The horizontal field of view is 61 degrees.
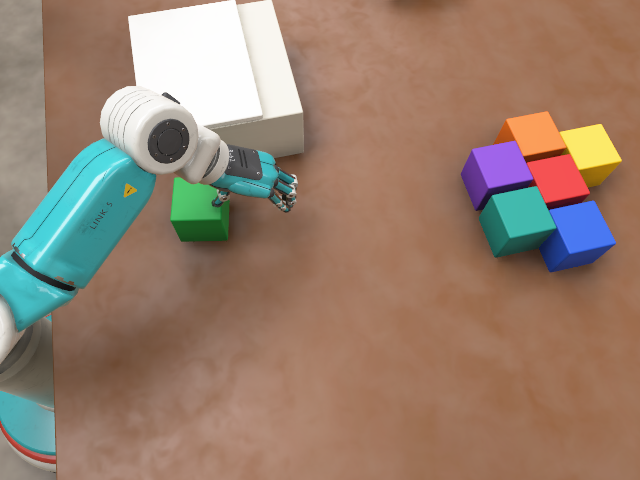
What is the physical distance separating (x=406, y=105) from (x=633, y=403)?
0.43 metres

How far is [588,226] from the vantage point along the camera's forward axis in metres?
0.57

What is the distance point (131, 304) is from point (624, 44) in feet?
2.43

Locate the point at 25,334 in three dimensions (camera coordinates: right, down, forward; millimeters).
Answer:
(-495, 159, 907)

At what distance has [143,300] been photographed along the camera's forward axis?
0.59m

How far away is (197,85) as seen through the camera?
601 millimetres

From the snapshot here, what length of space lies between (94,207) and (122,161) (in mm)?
40

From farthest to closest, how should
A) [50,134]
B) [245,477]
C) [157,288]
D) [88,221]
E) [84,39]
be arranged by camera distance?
1. [84,39]
2. [50,134]
3. [157,288]
4. [245,477]
5. [88,221]

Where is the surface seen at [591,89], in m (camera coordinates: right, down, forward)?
(0.363, -0.201, 0.722)

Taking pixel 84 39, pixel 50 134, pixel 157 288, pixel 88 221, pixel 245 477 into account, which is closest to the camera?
pixel 88 221

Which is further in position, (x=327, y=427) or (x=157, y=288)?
(x=157, y=288)

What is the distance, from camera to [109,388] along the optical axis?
545 mm

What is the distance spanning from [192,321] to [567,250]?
1.318 ft

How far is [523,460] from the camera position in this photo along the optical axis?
523 mm

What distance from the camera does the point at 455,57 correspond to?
742 mm

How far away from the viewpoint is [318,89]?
714mm

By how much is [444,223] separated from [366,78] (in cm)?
23.3

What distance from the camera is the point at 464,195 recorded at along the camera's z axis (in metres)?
0.65

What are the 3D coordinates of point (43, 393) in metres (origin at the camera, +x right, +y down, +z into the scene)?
(-0.537, 0.298, 1.048)

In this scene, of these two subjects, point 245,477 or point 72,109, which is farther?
point 72,109

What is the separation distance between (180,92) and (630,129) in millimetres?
563

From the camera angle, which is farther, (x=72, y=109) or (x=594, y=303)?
(x=72, y=109)

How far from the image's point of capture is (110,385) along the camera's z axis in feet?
1.79
